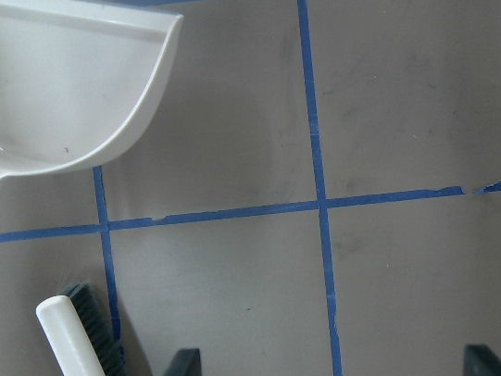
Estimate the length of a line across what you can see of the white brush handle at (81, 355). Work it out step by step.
Physical size ≈ 3.6 cm
Edges: (60, 365), (94, 350)
Apparent size = √((94 - 60)² + (365 - 350)²) = 37 px
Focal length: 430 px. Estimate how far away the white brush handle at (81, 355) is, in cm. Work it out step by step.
Distance from the camera = focal length × physical size / apparent size = 430 × 3.6 / 37 = 41.8 cm
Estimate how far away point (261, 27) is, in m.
0.46
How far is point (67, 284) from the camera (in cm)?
48.2
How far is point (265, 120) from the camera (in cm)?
46.3
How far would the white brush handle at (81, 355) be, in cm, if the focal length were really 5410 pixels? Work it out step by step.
Distance from the camera = focal length × physical size / apparent size = 5410 × 3.6 / 37 = 526.4 cm
